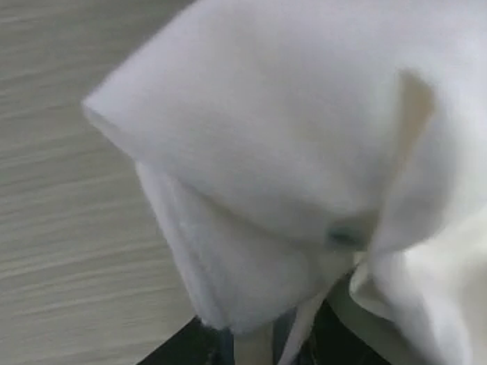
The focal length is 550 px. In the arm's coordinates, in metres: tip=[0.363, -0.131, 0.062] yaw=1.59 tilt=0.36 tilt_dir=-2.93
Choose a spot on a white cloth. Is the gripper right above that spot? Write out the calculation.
White cloth: pixel (422, 113)
Going straight down, the gripper lands at: (278, 204)
Error right in the image ≈ 0.032 m
Error up in the image ≈ 0.054 m
Image right, in the arm's axes = (cos(yaw), sin(yaw)) = (cos(1.59), sin(1.59)) = (-0.019, 1.000)
Image up, in the arm's axes = (-sin(yaw), cos(yaw)) = (-1.000, -0.019)
Move = error right × image right + error up × image up = 0.032 × (-0.019, 1.000) + 0.054 × (-1.000, -0.019) = (-0.055, 0.031) m
Goal = tip + move = (0.363, -0.131) + (-0.055, 0.031) = (0.308, -0.100) m
Length of the move = √((-0.055)² + 0.031²) = 0.063 m
Lined up (within 0.02 m)? 0.063 ≥ 0.02, so no
